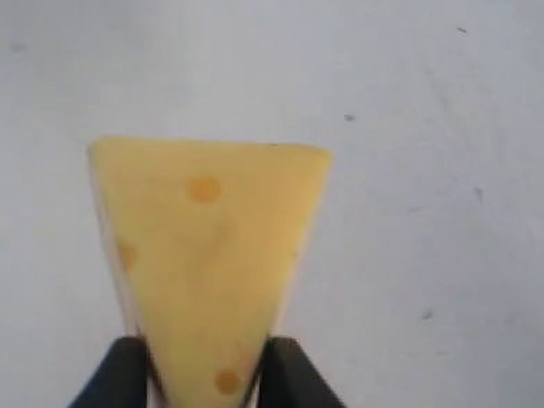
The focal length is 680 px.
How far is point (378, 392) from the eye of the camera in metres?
0.187

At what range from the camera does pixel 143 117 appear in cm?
21.1

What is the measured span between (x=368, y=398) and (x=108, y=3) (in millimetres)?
150

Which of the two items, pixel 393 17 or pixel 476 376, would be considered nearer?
pixel 476 376

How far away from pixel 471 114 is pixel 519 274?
54mm

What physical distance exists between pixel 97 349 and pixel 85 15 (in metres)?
0.112

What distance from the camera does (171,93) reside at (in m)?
0.216

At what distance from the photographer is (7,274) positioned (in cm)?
18.5

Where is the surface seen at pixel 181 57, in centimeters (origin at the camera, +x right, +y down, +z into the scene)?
(-3.0, -4.8, 22.2)

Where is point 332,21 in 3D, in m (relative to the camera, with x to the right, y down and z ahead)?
(0.020, -0.062, 0.238)

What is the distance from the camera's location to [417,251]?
0.677 ft

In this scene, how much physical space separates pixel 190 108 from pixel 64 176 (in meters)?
0.045

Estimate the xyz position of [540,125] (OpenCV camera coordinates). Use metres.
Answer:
(0.086, -0.025, 0.232)

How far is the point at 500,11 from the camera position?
0.819ft

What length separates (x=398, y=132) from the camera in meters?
0.223

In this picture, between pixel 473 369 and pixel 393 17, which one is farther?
pixel 393 17

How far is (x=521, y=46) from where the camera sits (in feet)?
0.802

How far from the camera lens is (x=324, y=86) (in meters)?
0.226

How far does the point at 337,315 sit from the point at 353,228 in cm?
2.7

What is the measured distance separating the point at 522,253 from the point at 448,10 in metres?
0.090
